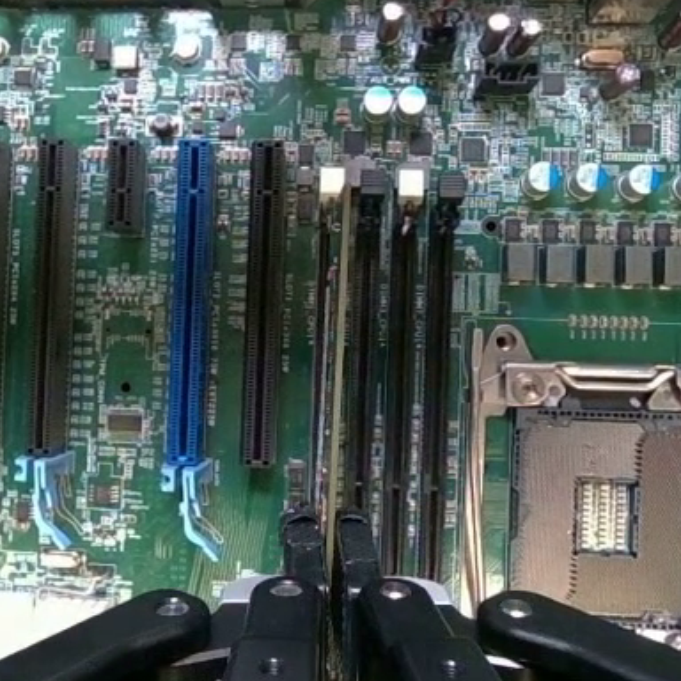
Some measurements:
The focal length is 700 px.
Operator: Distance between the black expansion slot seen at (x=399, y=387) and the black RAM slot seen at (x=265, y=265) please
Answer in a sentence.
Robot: The black expansion slot seen at (x=399, y=387) and the black RAM slot seen at (x=265, y=265) are 2.0 inches apart.
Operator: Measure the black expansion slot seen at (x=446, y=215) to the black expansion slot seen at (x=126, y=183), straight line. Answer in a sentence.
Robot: The vector from the black expansion slot seen at (x=446, y=215) to the black expansion slot seen at (x=126, y=183) has a length of 3.5 inches.
